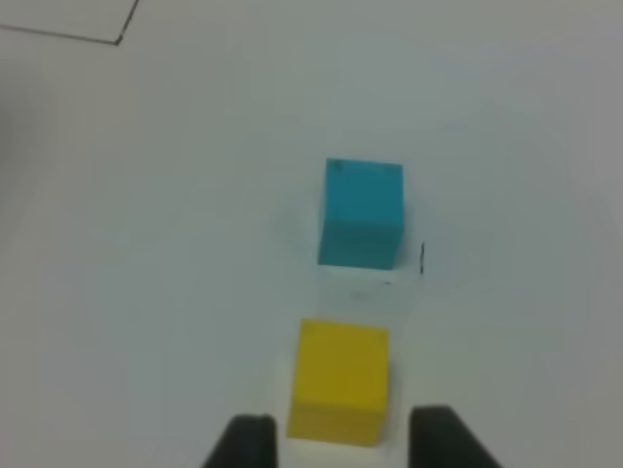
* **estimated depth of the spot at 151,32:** 0.546m
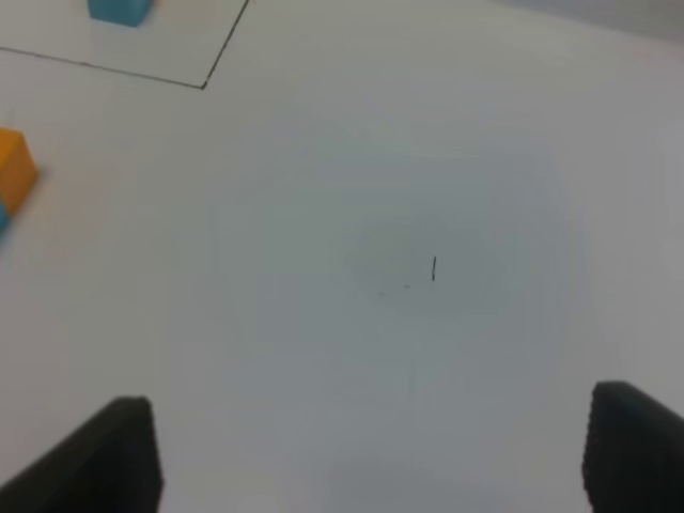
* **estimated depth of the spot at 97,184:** 0.456m
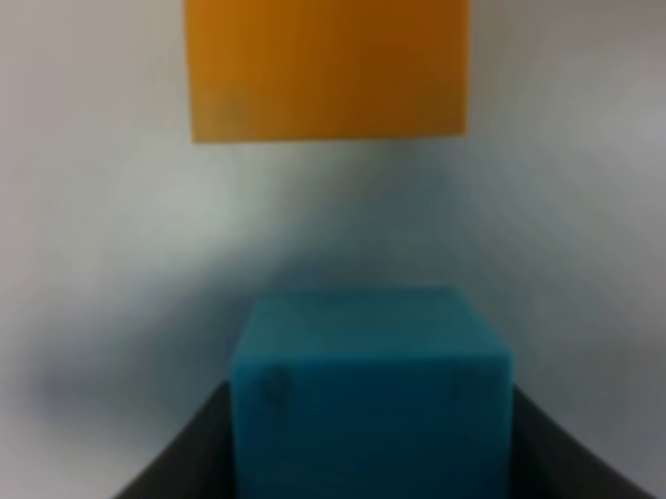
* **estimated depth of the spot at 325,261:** 0.128m
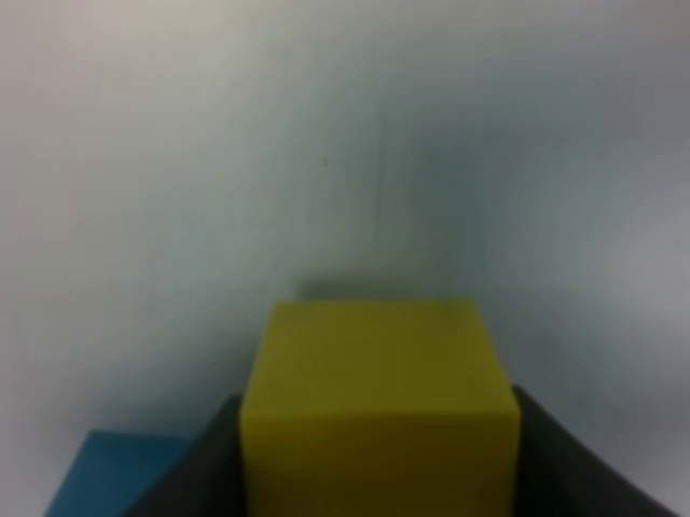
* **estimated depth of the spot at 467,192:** 0.147m
